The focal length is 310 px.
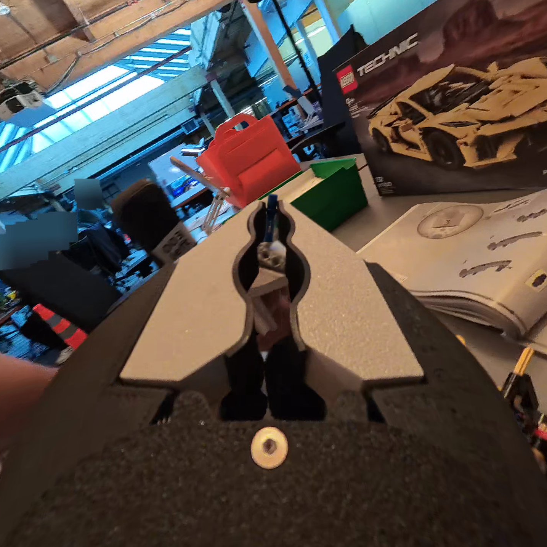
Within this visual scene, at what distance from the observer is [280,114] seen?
4.05 metres

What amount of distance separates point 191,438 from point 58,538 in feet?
0.06

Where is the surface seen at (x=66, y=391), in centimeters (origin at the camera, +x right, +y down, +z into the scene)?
(-4.1, 2.3, 6.5)

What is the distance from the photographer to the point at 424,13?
0.35 metres

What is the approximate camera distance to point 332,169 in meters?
0.68

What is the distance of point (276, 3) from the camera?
7.860 feet

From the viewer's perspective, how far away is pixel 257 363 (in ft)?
0.86

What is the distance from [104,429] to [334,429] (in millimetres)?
41

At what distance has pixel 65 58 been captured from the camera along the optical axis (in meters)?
3.98

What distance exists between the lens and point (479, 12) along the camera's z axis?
12.19 inches

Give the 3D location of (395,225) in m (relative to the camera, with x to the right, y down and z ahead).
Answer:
(0.203, -0.085, 0.497)

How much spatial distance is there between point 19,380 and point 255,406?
0.29 metres

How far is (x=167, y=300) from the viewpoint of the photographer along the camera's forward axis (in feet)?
0.28

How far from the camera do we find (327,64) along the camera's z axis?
1378 millimetres

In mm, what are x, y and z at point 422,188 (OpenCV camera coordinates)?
(265, -156, 522)
